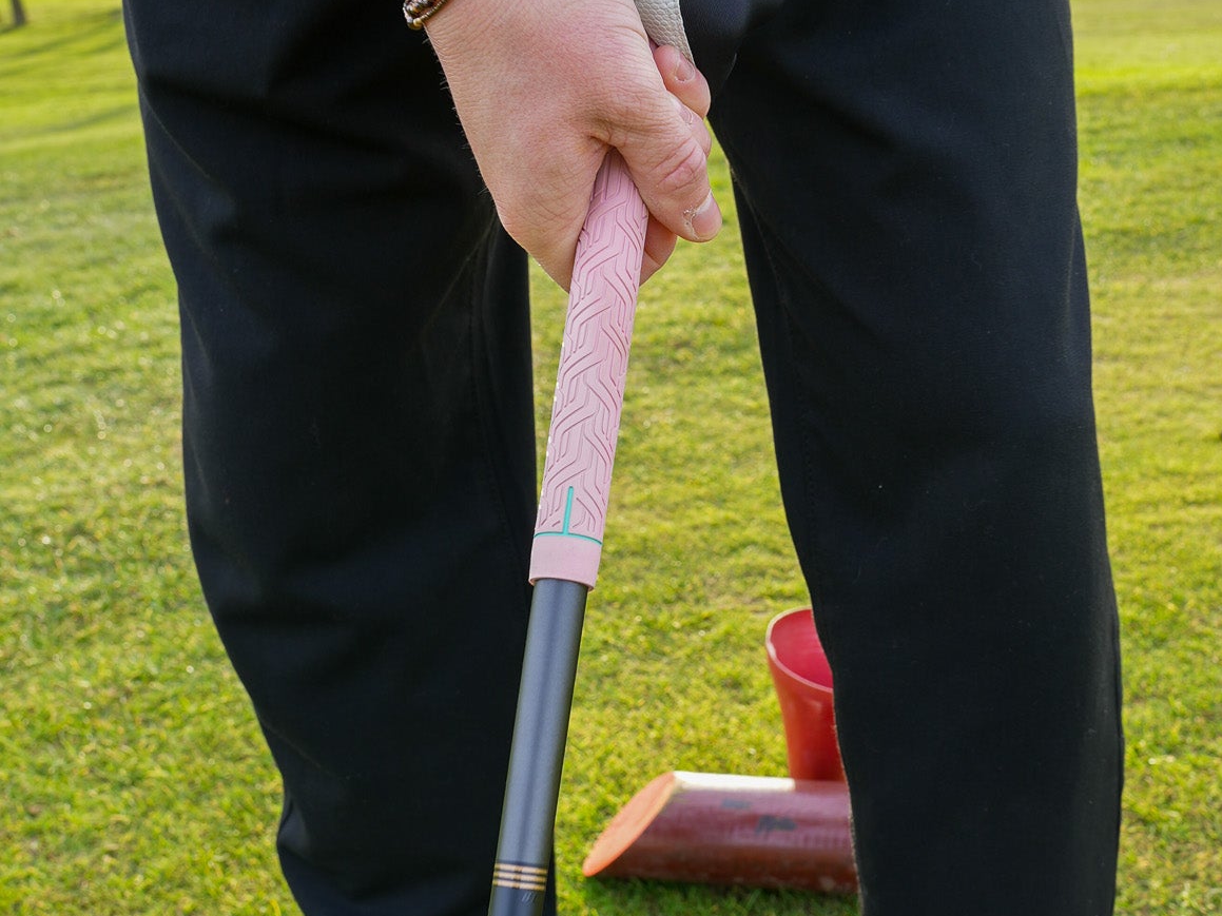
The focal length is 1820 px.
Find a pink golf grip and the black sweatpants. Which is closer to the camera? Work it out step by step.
Pink golf grip: at (589, 381), depth ≈ 60.0 cm
Black sweatpants: at (847, 331), depth ≈ 71.5 cm
Comparison: 60.0 < 71.5
Closer: pink golf grip
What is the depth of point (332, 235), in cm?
73.7
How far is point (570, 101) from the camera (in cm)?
59.8
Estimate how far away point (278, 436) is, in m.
0.76
